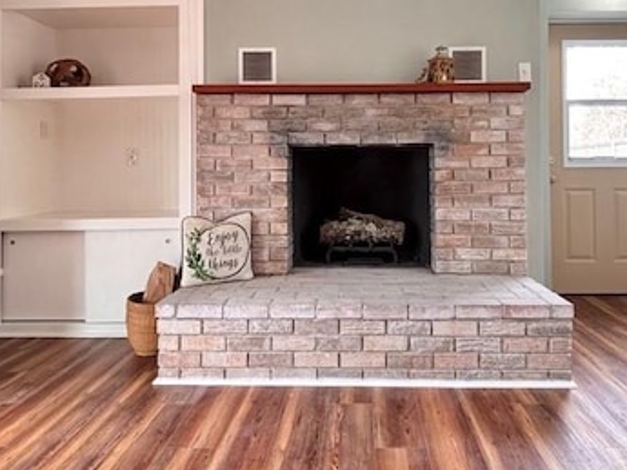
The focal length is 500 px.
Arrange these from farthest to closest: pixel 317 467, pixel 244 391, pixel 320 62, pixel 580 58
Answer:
pixel 580 58
pixel 320 62
pixel 244 391
pixel 317 467

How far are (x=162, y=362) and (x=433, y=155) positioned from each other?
163 centimetres

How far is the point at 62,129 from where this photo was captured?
3358mm

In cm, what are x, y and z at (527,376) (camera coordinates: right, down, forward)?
(92, 59, 219)

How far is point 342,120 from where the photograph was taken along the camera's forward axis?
2.59 meters

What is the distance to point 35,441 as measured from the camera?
1899 millimetres

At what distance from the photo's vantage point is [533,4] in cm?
248

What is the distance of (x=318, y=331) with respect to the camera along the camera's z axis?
226 cm

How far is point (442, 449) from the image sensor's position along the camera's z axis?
173 cm

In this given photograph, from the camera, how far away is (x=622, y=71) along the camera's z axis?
329cm

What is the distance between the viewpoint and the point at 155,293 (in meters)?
2.65

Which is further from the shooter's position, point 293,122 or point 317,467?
point 293,122

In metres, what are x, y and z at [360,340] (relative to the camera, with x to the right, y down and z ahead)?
(0.21, 0.43, 2.25)

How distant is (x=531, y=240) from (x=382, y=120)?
1.03 meters

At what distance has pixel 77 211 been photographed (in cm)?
335

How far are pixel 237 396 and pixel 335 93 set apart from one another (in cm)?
149

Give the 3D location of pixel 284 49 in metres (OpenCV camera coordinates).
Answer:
(-0.16, -1.03, 2.67)

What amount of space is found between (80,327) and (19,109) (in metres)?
1.29

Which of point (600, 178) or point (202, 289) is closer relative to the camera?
point (202, 289)

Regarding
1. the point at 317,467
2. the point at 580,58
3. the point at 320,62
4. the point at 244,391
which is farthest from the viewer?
the point at 580,58

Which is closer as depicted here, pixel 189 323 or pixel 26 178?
pixel 189 323

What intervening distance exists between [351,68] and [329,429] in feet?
5.77

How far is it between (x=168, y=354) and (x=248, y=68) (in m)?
1.49
